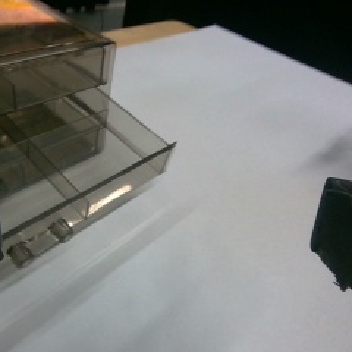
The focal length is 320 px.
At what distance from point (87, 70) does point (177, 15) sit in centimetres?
105.4

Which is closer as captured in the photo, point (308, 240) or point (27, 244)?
point (27, 244)

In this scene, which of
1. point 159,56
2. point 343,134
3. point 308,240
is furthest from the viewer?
point 159,56

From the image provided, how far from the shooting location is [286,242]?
27.3 cm

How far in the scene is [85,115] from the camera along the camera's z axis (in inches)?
9.59

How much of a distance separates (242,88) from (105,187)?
1.114 ft

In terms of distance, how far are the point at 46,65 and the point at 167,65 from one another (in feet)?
0.987

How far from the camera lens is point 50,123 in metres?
0.226

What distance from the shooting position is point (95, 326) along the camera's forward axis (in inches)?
7.16

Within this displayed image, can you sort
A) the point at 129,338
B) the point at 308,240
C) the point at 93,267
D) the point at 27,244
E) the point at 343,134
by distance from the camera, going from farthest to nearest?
1. the point at 343,134
2. the point at 308,240
3. the point at 93,267
4. the point at 129,338
5. the point at 27,244

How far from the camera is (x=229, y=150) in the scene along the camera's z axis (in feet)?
1.146

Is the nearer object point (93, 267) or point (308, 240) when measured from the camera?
point (93, 267)

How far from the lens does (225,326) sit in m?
0.206

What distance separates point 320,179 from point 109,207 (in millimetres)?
223

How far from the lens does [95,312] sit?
187 millimetres

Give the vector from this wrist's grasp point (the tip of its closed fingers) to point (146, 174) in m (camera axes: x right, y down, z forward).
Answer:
(-0.013, -0.009, 0.107)

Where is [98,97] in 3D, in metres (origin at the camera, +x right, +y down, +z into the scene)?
(-0.060, -0.061, 0.243)

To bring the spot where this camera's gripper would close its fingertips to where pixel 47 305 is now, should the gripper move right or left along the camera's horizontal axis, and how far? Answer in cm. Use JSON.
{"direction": "left", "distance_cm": 6.9}

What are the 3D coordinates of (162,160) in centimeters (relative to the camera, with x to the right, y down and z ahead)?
(-1.1, -1.1, 22.7)

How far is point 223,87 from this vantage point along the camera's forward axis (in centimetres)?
45.7

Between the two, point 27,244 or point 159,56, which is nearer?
point 27,244

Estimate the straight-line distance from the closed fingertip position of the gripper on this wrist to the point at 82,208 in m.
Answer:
0.083

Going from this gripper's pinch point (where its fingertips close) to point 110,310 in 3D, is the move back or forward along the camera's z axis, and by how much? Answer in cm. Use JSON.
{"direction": "forward", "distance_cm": 7.7}

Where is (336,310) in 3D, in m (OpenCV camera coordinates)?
(0.109, 0.093, 0.238)

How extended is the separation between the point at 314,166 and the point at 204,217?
0.162 meters

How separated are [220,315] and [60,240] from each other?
11.5 cm

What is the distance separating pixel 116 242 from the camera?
0.227 metres
